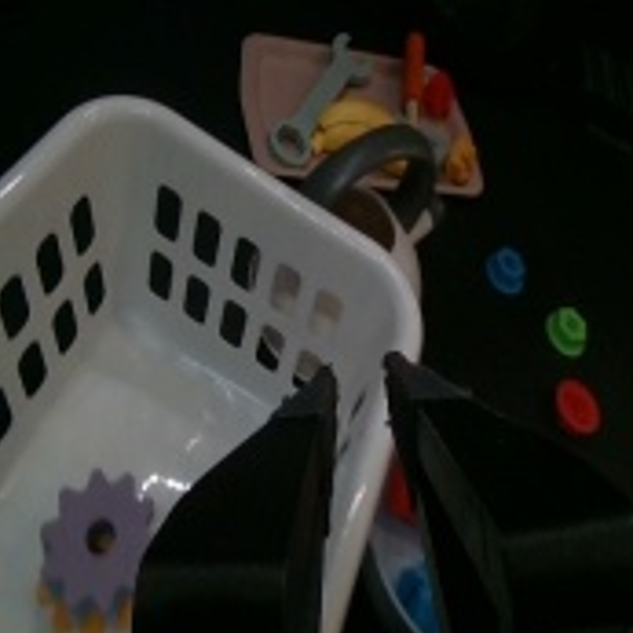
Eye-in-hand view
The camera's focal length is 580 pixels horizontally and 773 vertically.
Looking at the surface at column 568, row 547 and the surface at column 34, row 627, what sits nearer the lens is the surface at column 568, row 547.
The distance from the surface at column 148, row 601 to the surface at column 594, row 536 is 56mm.
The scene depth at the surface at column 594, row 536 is 71mm.
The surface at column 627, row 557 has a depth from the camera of 70mm.
